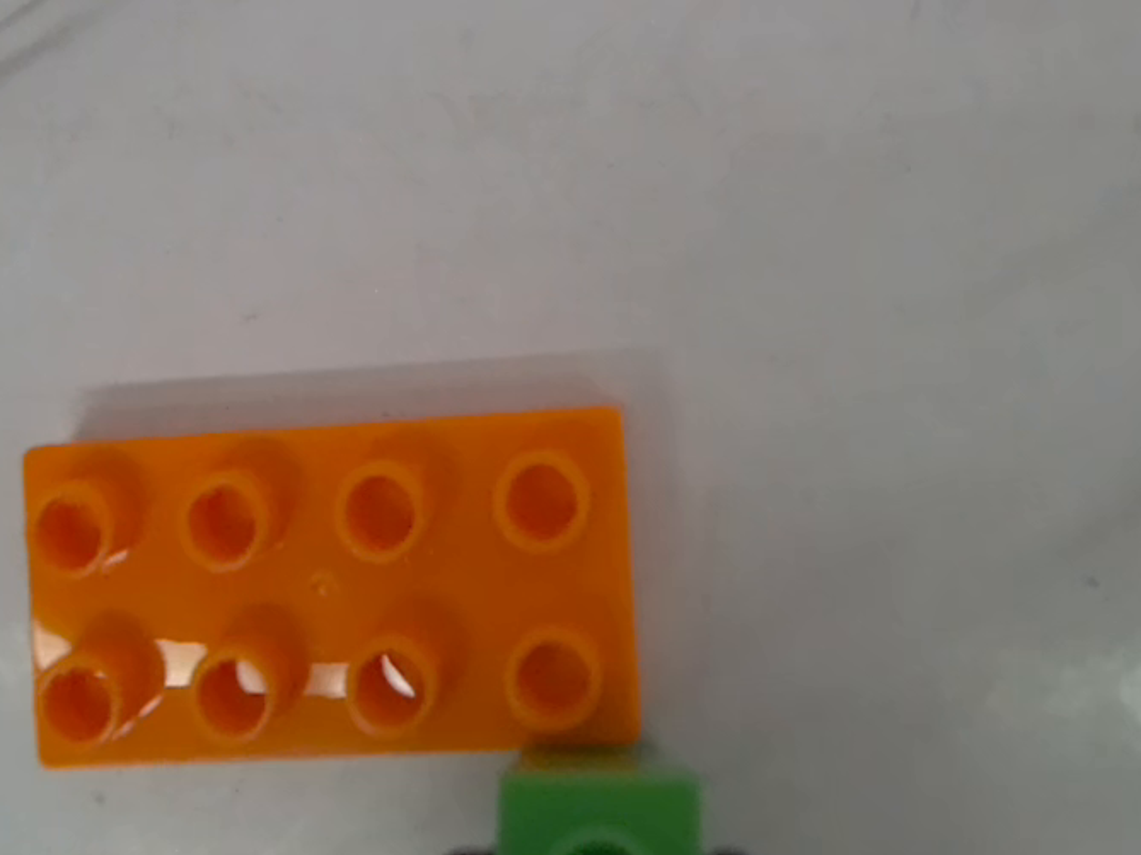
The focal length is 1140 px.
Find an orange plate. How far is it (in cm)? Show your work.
Pixel: (307, 586)
Endpoints: (32, 607), (630, 575)
Size in pixels = √((630 - 32)² + (607 - 575)²) = 599 px
Physical size ≈ 6.0 cm
Depth = focal length · physical size / size in pixels = 1140 · 6.0 / 599 = 11.4 cm
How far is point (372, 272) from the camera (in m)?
0.127
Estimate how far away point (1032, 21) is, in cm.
12.1
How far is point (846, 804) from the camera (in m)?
0.122
